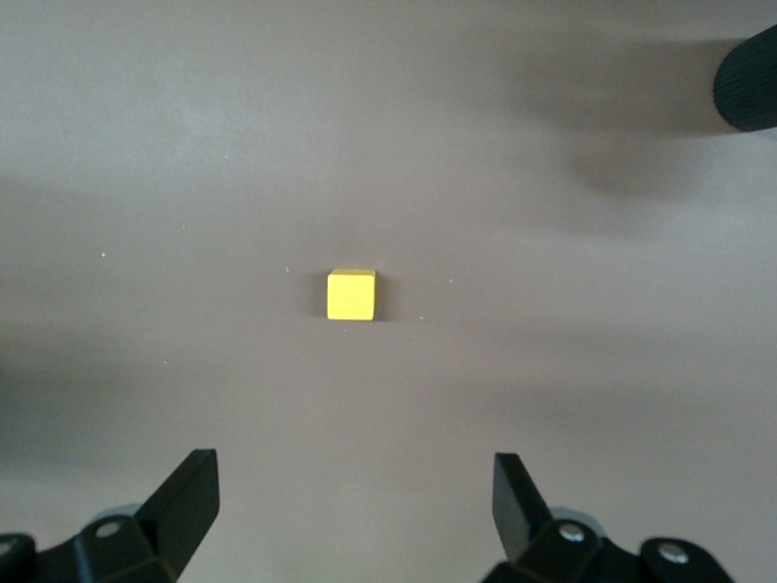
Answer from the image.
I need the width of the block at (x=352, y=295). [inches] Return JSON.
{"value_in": 2.1}

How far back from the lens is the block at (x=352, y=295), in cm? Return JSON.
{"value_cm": 49.8}

